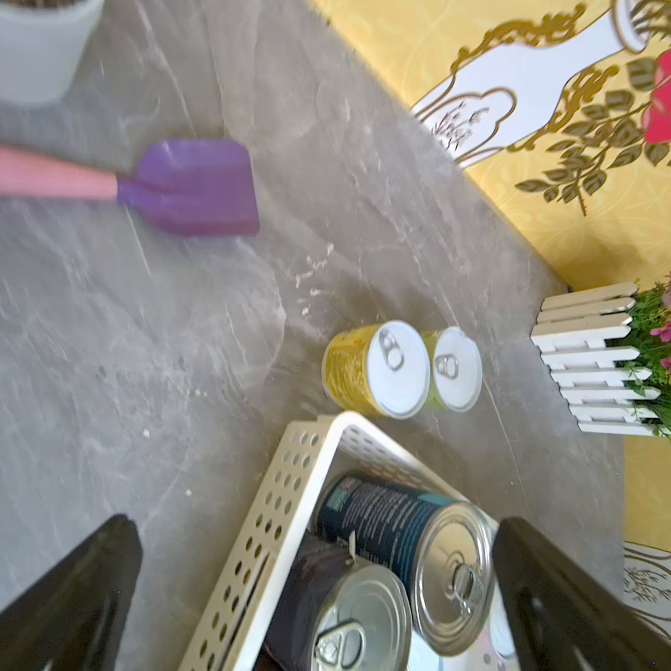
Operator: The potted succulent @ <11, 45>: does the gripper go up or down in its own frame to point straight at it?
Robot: up
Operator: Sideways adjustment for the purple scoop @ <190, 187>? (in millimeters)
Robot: 90 left
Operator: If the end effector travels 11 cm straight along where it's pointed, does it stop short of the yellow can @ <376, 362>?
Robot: yes
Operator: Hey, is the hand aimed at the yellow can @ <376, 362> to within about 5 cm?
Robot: no
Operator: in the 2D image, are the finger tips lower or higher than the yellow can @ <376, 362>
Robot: lower
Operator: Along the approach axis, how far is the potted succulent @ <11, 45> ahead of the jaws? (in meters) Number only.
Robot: 0.158
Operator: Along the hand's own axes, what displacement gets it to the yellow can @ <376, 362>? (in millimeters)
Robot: 53 right; 72 down; 193 forward
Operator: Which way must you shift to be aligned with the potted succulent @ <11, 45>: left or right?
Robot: left
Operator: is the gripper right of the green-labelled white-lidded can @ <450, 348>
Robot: no
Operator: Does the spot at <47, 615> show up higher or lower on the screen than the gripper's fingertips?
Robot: lower
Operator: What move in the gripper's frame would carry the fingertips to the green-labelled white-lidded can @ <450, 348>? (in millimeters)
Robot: 134 right; 91 down; 247 forward
